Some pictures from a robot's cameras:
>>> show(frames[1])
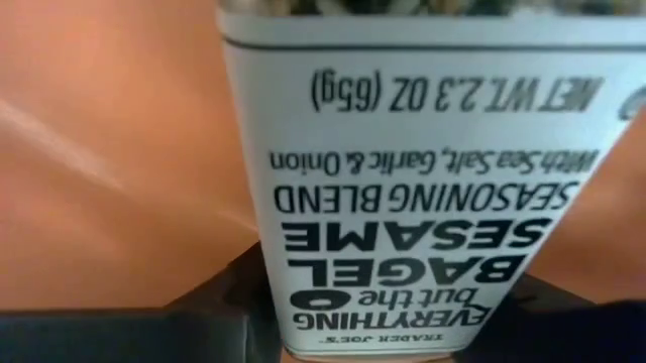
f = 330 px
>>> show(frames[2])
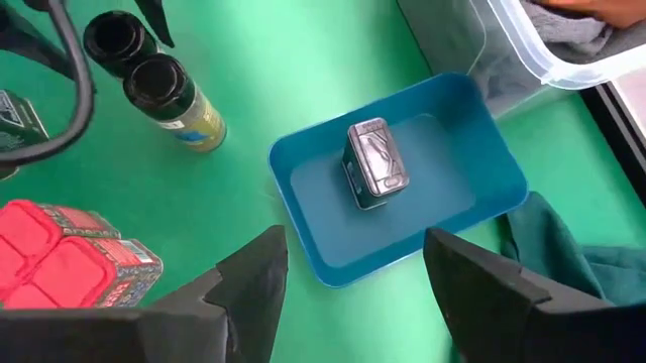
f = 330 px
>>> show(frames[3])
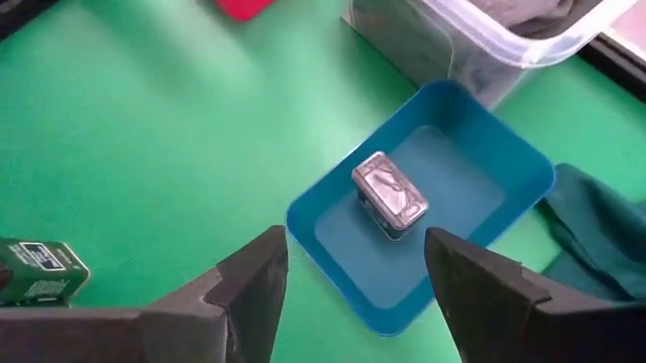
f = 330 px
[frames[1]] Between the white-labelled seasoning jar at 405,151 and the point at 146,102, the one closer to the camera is the white-labelled seasoning jar at 405,151.
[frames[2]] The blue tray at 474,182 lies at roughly thirty-two centimetres from the camera.
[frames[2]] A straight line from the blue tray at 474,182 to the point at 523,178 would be six centimetres long.
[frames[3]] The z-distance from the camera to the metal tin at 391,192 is twenty-four centimetres.
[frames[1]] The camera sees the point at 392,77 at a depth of four centimetres.
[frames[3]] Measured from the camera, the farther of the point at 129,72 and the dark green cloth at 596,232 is the point at 129,72.
